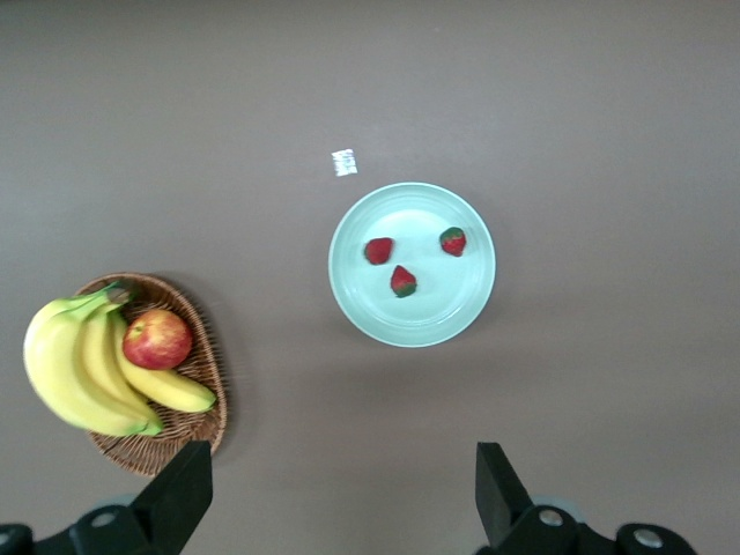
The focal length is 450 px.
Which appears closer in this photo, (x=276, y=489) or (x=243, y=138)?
(x=243, y=138)

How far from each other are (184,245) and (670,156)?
0.600 m

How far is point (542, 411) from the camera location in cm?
56.8

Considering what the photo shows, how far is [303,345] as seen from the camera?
0.585 metres

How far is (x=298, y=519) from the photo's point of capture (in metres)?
0.622

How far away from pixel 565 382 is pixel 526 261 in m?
0.161

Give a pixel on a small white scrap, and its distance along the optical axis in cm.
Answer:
[342,164], 54.8 cm

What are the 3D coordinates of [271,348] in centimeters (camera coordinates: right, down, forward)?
(-13.5, 8.7, 59.0)

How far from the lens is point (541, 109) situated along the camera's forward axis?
51.8cm

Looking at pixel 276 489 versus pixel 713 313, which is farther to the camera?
pixel 276 489

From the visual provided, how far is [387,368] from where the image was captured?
22.80 inches

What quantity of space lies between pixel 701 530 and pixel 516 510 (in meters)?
0.649

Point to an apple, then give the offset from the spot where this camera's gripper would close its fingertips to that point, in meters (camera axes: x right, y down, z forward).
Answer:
[157,337], offset (-0.250, 0.003, 0.373)

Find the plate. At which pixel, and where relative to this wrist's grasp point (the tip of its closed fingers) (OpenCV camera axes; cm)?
(404, 322), offset (4.8, -1.3, 39.5)

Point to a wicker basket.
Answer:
(175,436)

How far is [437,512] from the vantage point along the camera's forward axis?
0.601m

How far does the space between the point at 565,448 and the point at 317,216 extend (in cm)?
43.3

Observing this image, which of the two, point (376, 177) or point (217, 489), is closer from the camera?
point (376, 177)

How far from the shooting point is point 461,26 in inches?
20.21

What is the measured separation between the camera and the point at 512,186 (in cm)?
53.4

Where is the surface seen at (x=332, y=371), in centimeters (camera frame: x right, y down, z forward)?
(-5.4, 11.7, 58.7)
